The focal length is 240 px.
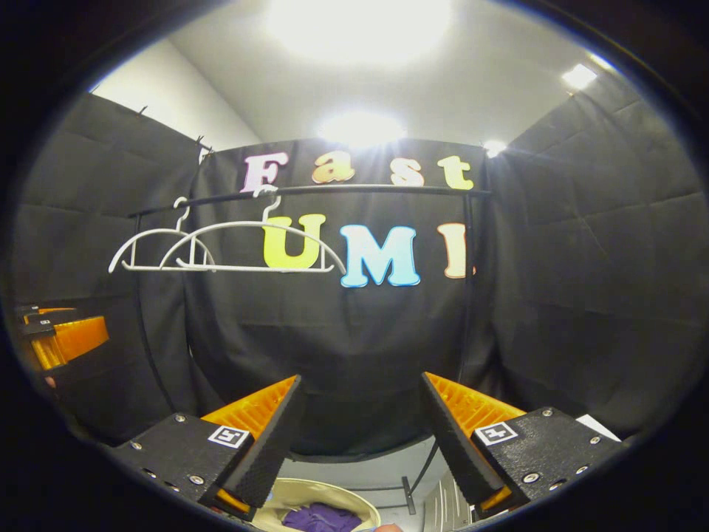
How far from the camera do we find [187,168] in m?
1.10

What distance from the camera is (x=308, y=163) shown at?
117.4 centimetres

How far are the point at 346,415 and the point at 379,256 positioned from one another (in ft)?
3.05

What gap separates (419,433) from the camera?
1.01 m

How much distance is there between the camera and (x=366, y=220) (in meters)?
1.10

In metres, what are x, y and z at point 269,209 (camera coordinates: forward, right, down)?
(0.451, -0.173, -0.131)

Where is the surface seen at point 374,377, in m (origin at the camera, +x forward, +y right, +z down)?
(0.999, 0.093, 0.598)

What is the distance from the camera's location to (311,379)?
996mm

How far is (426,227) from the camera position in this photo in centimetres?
107.6

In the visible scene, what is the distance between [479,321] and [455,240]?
46.5 centimetres

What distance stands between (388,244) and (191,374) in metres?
1.33

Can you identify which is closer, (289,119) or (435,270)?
(435,270)

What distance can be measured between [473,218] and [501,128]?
7.256ft

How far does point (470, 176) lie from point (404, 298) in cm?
83.2

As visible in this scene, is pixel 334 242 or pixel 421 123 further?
pixel 421 123

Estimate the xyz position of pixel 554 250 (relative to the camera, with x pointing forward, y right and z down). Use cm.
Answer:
(64.5, 73.7, -7.3)

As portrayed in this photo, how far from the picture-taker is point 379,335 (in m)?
1.02

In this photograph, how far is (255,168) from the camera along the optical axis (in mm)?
1186

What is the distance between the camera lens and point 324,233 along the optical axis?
109.9 cm

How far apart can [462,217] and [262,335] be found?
3.861 ft

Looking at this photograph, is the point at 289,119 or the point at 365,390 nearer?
the point at 365,390
